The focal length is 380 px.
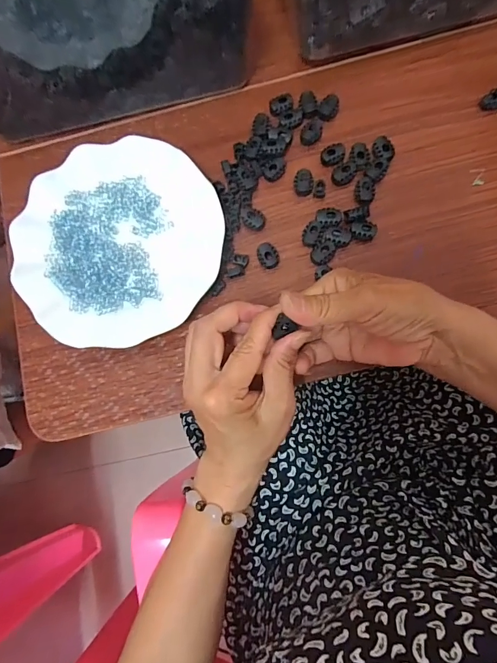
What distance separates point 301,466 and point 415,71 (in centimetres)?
41.1

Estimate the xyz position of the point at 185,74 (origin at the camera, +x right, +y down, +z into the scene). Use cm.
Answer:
(-5.7, -23.3, 36.1)

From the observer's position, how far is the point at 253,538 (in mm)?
397

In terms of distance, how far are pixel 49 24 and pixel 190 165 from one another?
195 mm

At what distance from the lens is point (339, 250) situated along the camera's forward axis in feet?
1.12

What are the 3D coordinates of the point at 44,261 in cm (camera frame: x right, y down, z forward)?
(-18.0, -6.1, 34.3)

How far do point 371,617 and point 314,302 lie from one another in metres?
0.20

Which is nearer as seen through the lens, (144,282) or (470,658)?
(470,658)

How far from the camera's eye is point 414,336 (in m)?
0.26

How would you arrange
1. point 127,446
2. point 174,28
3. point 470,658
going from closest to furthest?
point 470,658 → point 174,28 → point 127,446

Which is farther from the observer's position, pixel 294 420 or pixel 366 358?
pixel 294 420

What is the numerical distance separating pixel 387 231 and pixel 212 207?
0.511ft

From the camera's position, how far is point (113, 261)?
1.136ft

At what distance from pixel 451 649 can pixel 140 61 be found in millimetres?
456

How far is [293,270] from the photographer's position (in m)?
0.35

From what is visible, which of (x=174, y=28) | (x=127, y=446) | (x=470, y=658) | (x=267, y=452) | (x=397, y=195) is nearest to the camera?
(x=470, y=658)

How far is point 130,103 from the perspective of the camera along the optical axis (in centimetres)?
37.2

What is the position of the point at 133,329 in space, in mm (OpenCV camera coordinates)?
(-96, -1, 324)

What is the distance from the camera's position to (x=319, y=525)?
1.223 feet

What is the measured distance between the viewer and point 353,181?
350 mm

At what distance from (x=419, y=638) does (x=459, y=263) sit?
27.8 centimetres

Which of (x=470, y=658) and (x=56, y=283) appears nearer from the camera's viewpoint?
(x=470, y=658)

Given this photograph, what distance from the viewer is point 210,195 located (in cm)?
33.8
